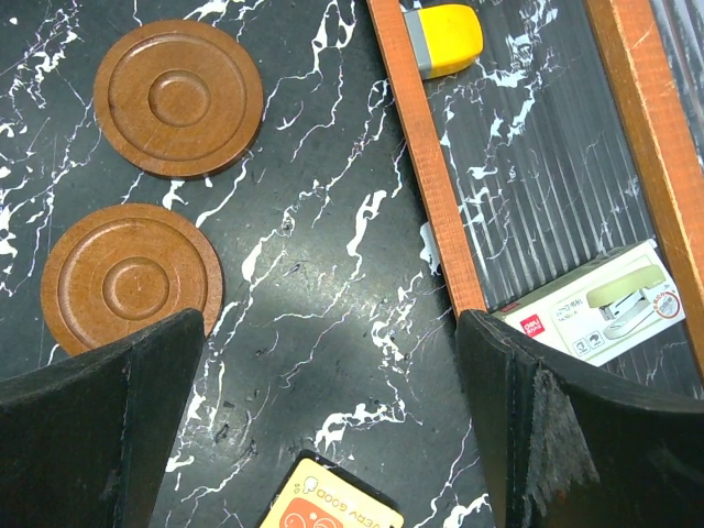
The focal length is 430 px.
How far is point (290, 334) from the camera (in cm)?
29.3
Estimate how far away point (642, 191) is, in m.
0.333
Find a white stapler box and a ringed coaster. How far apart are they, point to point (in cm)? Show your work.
White stapler box: pixel (602, 308), depth ≈ 27.4 cm
Ringed coaster: pixel (179, 94), depth ≈ 29.1 cm
Offset in the image plane ≈ 31.2 cm
Depth offset = 29.1 - 27.4 = 1.7 cm
Total distance = √(offset in the image plane² + depth offset²) = √(31.2² + 1.7²) = 31.2 cm
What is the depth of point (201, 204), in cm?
29.3
